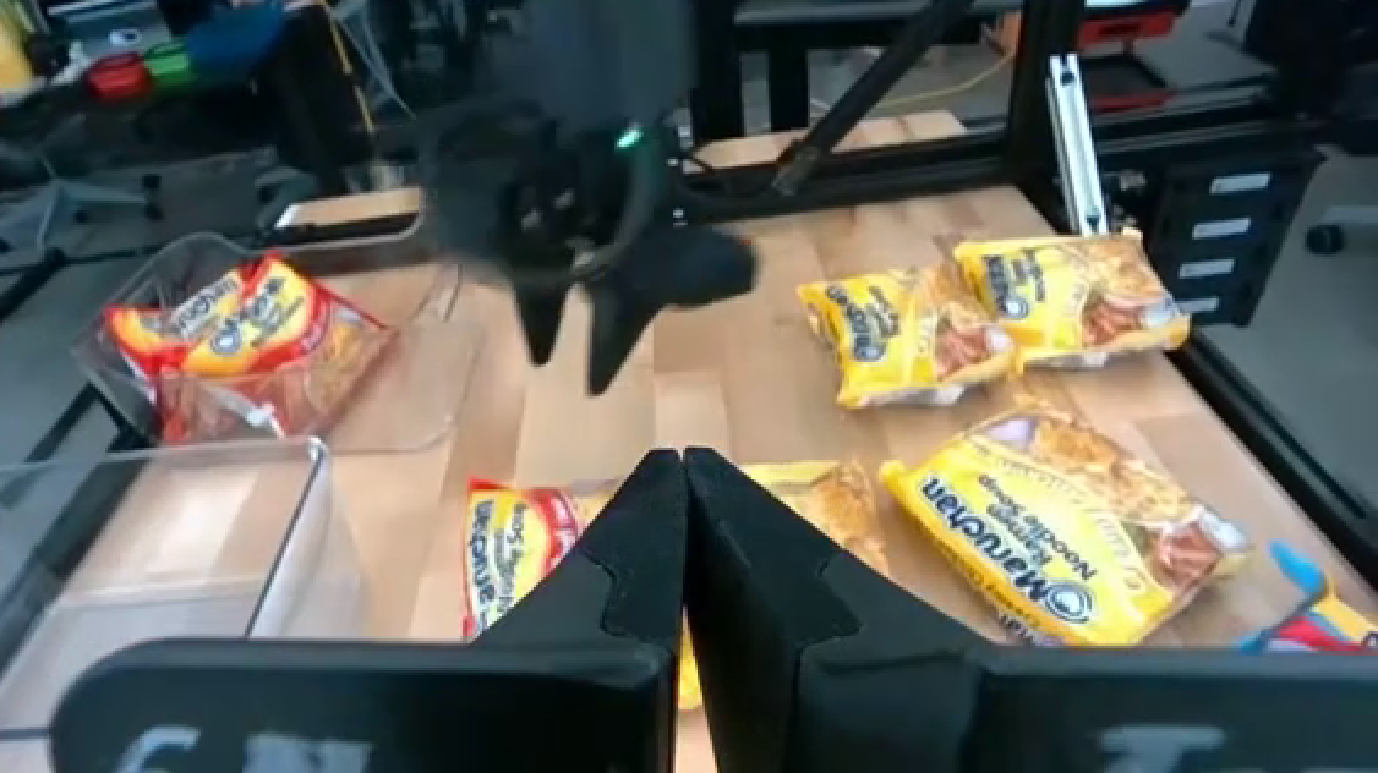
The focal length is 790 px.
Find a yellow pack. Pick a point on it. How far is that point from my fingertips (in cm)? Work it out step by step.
Where the fingertips would meet: at (675, 479), depth: about 11.0 cm
Yellow pack: at (1087, 544), depth: about 37.0 cm
Ahead = object depth - fingertip depth = 37.0 - 11.0 = 26.0 cm
Right of the fingertips: about 21.9 cm
Down from the fingertips: about 7.7 cm
Total distance = sqrt(ahead^2 + right^2 + down^2) = sqrt(26.0^2 + 21.9^2 + 7.7^2) = 34.9 cm
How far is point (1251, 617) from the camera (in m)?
0.358
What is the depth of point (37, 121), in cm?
196.9
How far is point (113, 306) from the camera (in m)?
0.568
